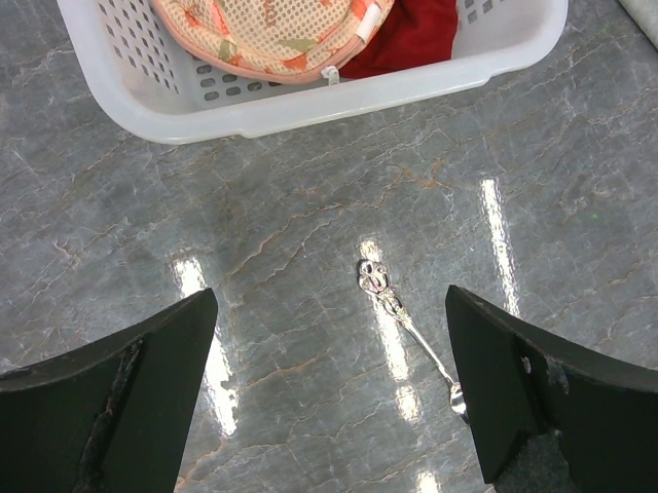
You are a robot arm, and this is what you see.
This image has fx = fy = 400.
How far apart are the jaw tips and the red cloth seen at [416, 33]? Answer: approximately 21.2 cm
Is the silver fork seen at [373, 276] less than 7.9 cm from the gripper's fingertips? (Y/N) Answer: N
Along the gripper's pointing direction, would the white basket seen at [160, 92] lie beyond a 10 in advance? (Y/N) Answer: N
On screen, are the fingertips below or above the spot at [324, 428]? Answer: above
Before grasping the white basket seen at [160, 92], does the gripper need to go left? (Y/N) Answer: Y
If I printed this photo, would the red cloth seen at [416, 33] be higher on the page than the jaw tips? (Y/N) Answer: Y
